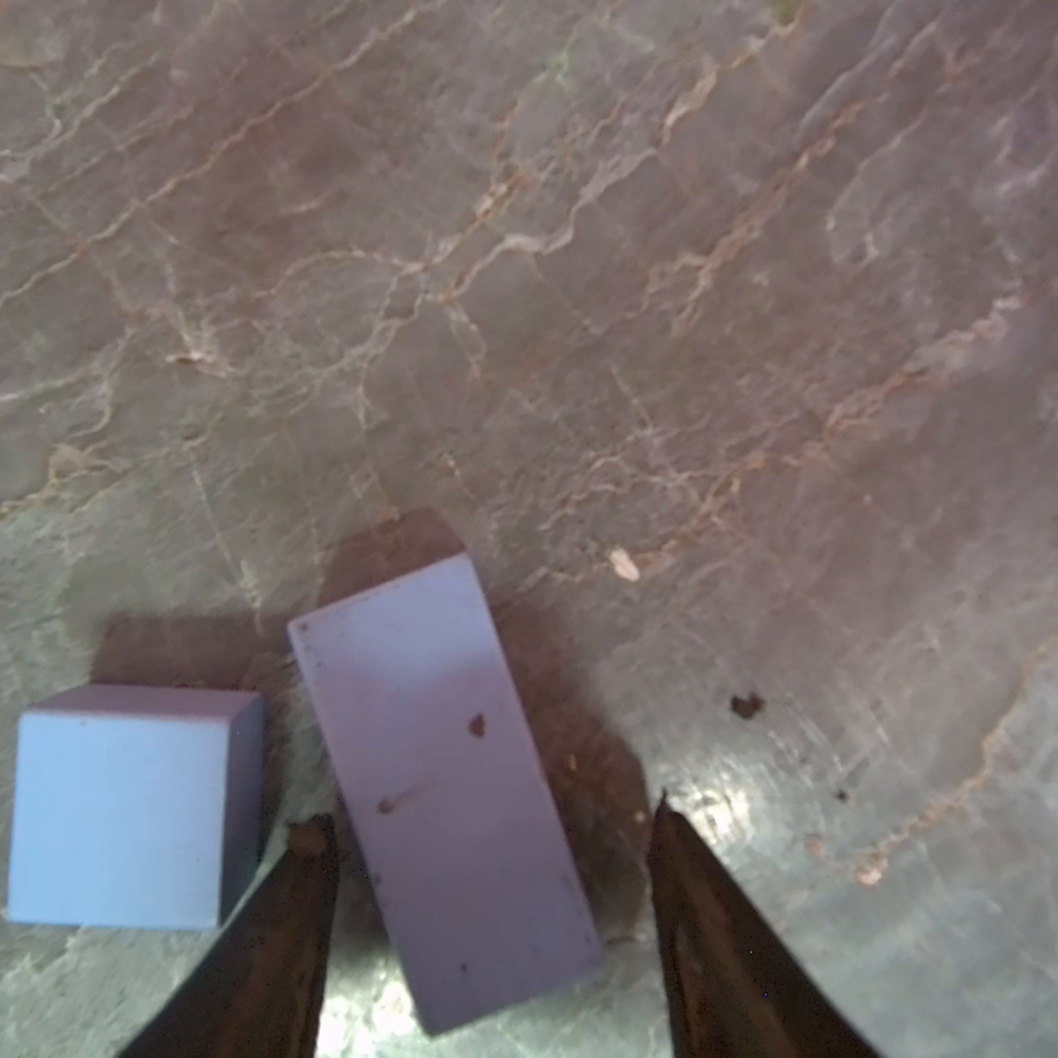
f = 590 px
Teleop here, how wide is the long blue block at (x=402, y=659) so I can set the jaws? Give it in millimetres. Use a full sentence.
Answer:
Width-wise, the long blue block at (x=402, y=659) comes in at 28 millimetres.
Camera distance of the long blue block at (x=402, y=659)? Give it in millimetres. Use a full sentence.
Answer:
The distance between the lens and the long blue block at (x=402, y=659) is 87 millimetres.
